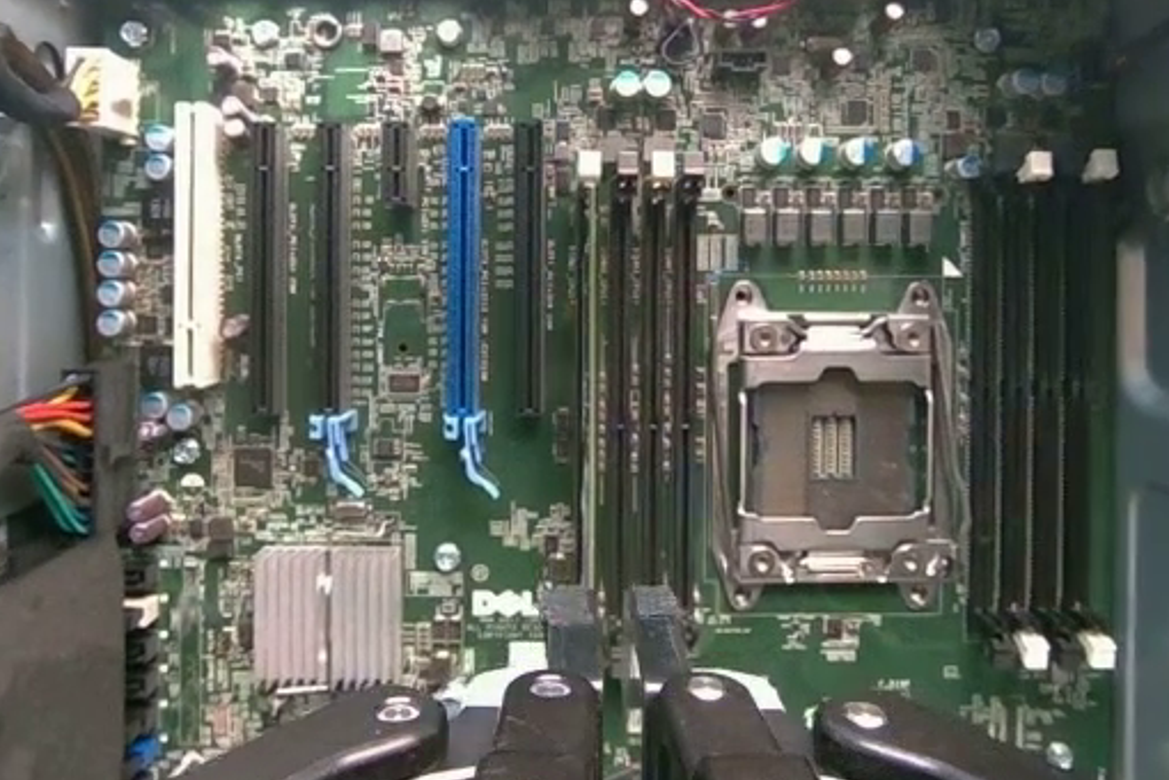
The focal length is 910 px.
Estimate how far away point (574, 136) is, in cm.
28.6
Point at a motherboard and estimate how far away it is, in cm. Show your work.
Location: (512, 301)
Edge pixels: (140, 352), (1108, 352)
Size in pixels = 1108 − 140 = 968 px
True size ≈ 30.7 cm
Distance = focal length × true size ÷ size in pixels = 910 × 30.7 ÷ 968 = 28.9 cm
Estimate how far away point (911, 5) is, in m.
0.29
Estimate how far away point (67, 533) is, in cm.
25.8
